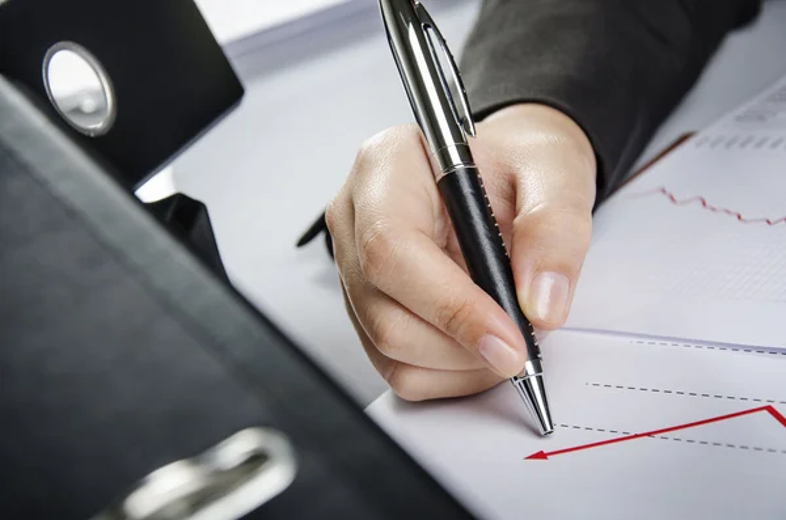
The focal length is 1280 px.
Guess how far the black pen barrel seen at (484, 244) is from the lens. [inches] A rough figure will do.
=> 12
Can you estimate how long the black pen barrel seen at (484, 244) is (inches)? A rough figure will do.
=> 2
